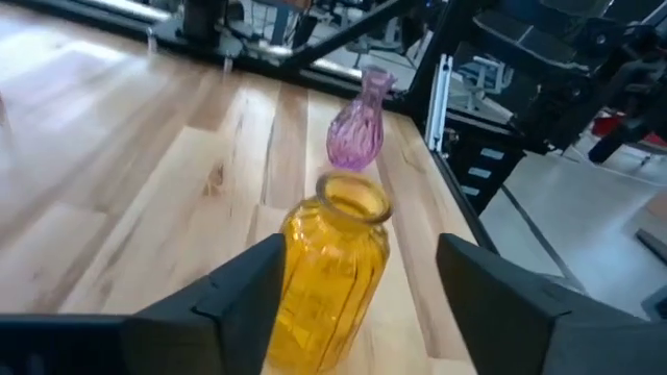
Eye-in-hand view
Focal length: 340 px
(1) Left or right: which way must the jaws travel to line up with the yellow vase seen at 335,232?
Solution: left
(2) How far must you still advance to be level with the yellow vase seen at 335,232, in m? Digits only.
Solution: 0.039
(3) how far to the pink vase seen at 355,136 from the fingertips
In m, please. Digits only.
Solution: 0.255
